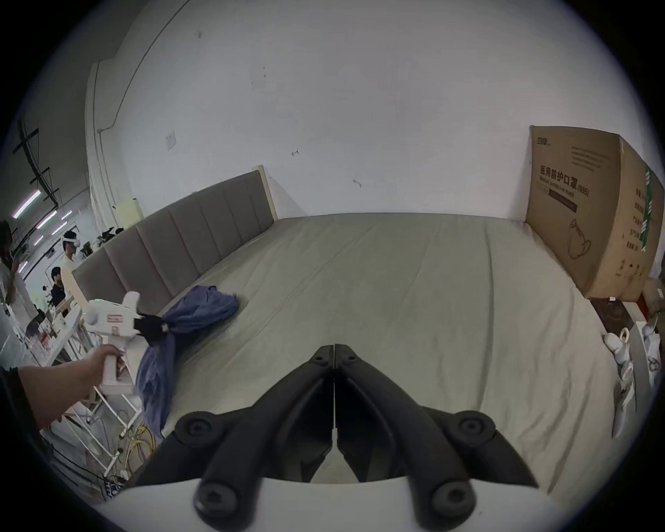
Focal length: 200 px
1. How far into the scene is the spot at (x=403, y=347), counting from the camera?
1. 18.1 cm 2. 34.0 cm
2
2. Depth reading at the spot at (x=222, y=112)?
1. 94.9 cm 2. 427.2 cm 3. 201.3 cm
1
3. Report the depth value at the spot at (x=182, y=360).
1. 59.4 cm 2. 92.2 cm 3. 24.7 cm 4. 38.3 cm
4
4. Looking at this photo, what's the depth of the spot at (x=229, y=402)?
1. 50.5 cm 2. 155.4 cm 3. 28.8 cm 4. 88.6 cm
3
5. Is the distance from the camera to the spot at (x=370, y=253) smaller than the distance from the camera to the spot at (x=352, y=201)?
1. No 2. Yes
2
